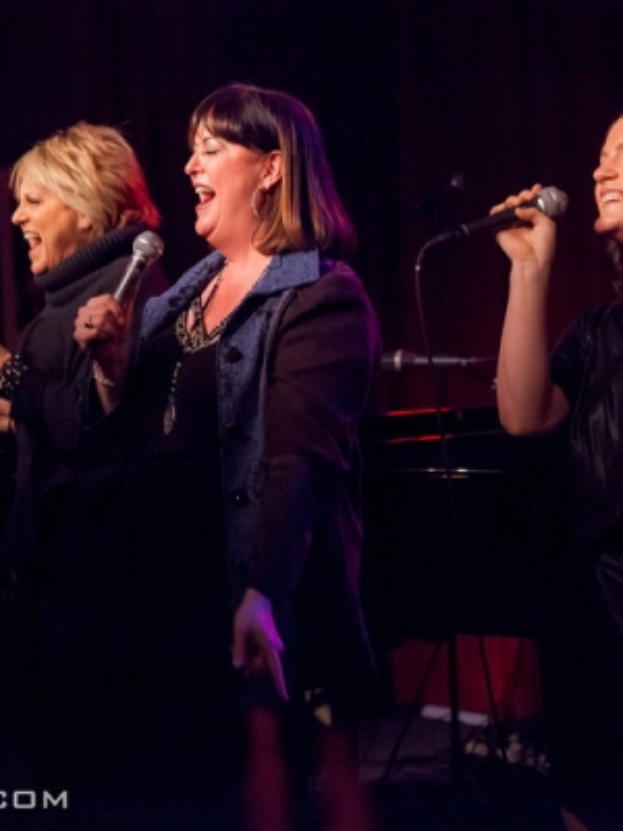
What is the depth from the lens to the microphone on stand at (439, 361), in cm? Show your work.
Edges: (381, 360), (494, 360)
Real size across the view ≈ 32.0 cm
Apparent size = 494 - 381 = 113 px
Focal length ≈ 1400 px
Distance = focal length × real size / apparent size = 1400 × 32.0 / 113 = 396.5 cm
